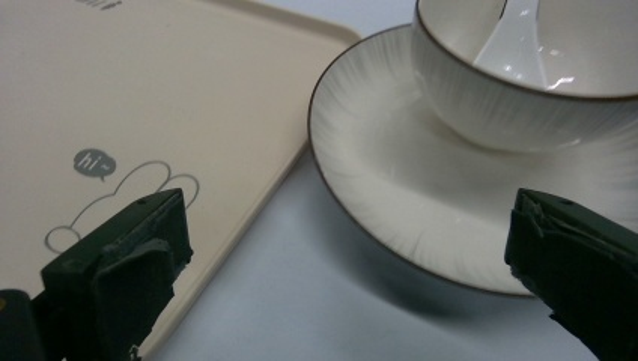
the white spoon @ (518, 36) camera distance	0.18 m
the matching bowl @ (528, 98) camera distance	0.12 m
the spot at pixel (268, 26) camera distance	0.27 m
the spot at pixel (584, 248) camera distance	0.07 m
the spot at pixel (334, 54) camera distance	0.25 m
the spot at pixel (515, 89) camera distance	0.12 m
